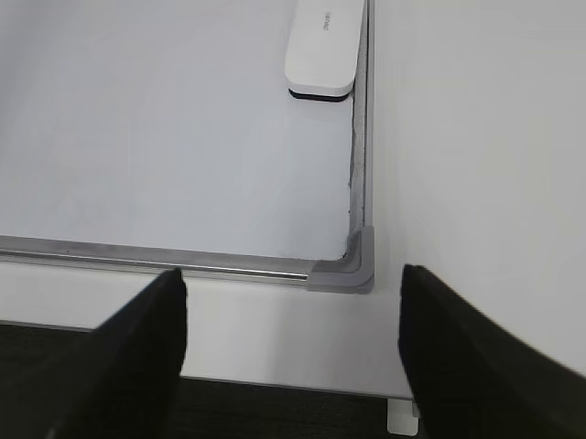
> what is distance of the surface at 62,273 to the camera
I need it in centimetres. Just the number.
33
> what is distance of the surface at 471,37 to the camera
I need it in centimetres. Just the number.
44
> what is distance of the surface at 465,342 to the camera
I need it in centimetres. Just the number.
8
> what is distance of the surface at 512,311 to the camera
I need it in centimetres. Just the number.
31
